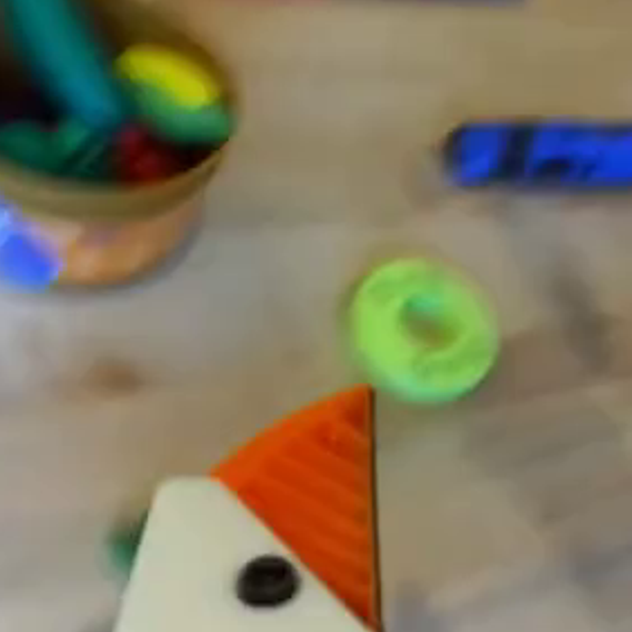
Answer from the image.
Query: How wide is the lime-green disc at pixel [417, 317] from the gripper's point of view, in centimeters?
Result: Around 9.0cm
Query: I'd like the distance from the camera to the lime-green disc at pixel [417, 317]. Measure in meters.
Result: Around 0.484m
